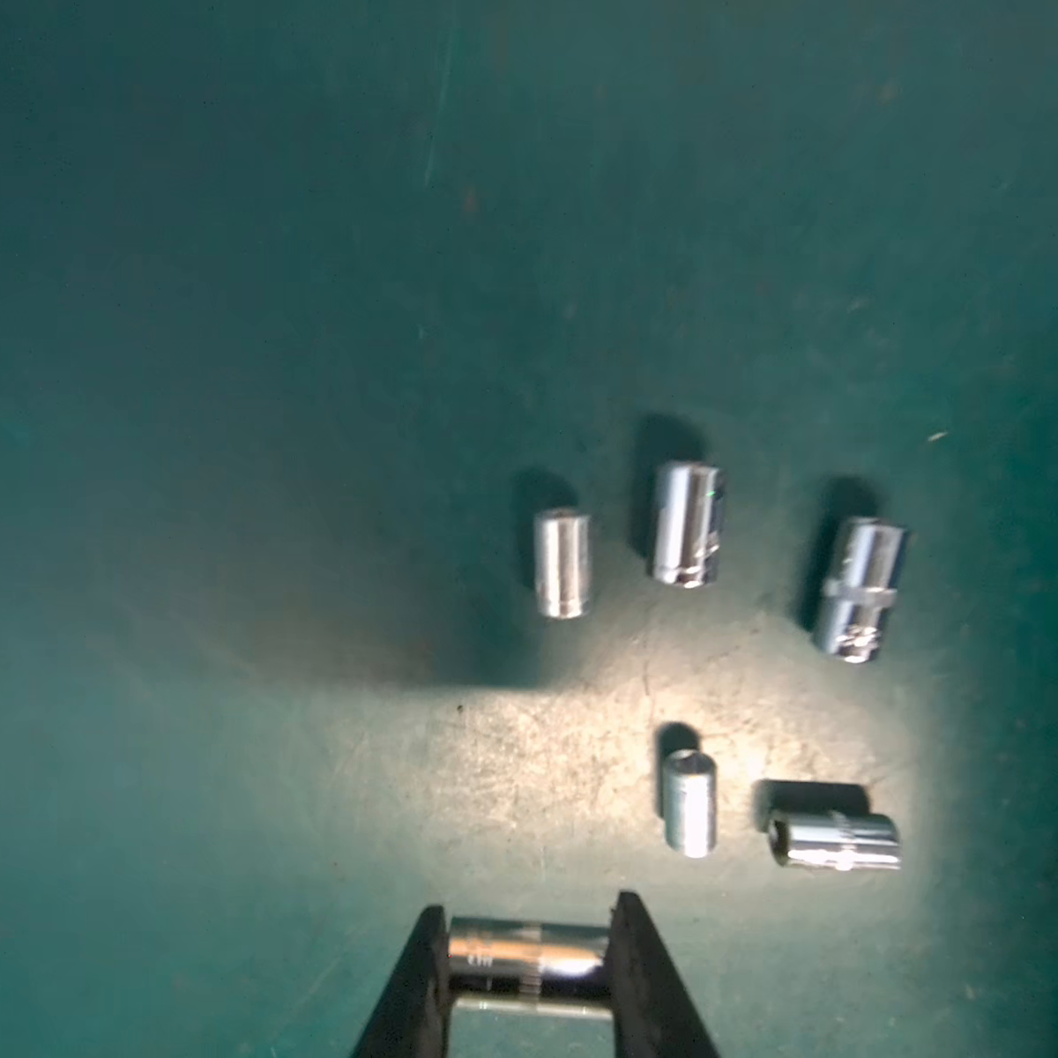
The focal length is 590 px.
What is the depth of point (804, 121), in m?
0.101
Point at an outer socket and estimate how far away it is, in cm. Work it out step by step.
Position in the image: (687, 482)
Opposite edges: (682, 586), (691, 462)
Size in pixels = √((691 − 682)² + (586 − 462)²) = 124 px
Real size ≈ 2.2 cm
Depth = focal length × real size ÷ size in pixels = 590 × 2.2 ÷ 124 = 10.5 cm
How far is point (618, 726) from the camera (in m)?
0.130
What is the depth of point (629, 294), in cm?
10.7
